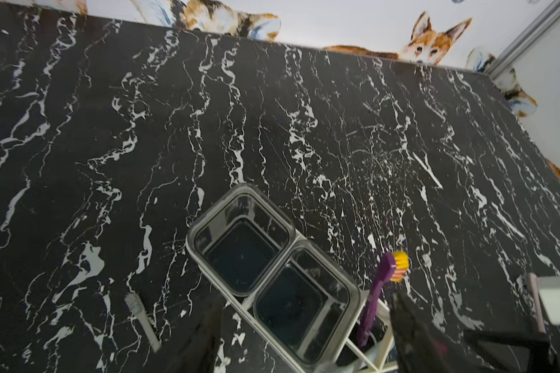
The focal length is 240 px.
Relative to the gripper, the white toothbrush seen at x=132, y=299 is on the left.
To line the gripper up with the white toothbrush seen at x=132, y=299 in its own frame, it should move 7.1 in left and 5.4 in down.
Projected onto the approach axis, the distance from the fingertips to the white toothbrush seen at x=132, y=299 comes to 4.0 in.
